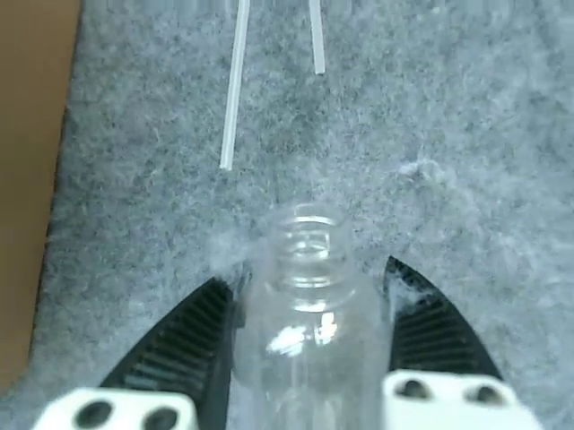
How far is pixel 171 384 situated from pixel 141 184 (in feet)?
0.267

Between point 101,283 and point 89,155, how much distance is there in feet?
0.165

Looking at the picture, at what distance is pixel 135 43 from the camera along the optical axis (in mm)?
131

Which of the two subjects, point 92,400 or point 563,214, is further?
point 563,214

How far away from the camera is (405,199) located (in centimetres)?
13.7

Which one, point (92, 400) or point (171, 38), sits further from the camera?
point (171, 38)

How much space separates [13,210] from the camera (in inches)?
4.94

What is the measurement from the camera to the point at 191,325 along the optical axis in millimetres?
101

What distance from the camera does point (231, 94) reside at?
0.433 ft

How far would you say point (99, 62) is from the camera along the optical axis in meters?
0.133

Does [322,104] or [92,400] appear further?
[322,104]

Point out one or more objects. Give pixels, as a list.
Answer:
- uncapped clear bottle (305, 332)

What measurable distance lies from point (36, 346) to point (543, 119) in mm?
208

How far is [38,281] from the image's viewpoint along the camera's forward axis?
0.155 metres

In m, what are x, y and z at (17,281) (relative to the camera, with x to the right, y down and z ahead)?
(-0.092, 0.023, 0.139)

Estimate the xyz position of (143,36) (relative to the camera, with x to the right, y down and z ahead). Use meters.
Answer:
(-0.046, -0.057, 0.130)

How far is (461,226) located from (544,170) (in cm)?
3.0

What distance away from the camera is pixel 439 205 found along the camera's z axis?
0.136 m
